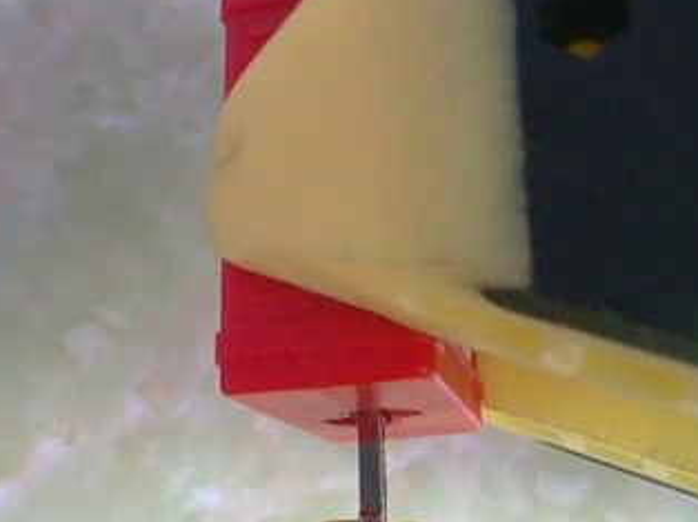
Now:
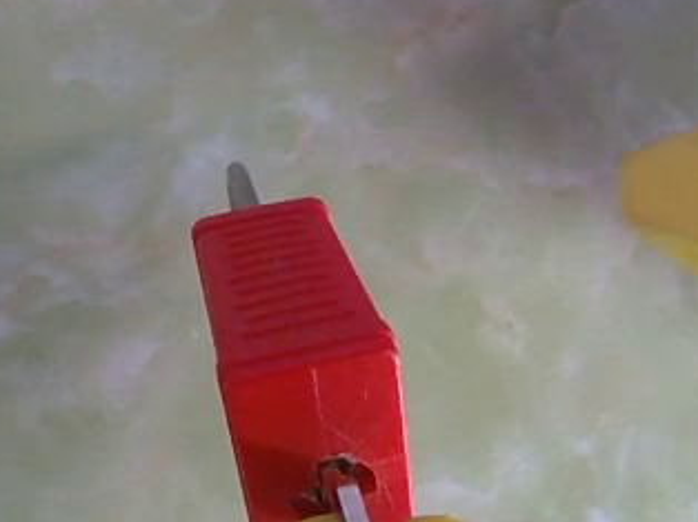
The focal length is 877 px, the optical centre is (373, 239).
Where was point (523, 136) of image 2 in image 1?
hidden
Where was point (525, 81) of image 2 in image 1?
hidden
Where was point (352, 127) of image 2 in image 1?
[239, 499]
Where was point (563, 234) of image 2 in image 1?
[422, 500]
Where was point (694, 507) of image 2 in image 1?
out of view
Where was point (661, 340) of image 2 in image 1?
out of view
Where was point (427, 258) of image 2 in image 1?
out of view
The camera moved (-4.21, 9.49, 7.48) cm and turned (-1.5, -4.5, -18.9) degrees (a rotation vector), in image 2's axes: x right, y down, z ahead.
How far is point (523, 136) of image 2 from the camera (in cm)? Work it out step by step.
In image 1: hidden, so can't triangulate
Estimated depth ≈ 25.3 cm
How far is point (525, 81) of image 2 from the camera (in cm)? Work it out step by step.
In image 1: hidden, so can't triangulate
Estimated depth ≈ 25.8 cm
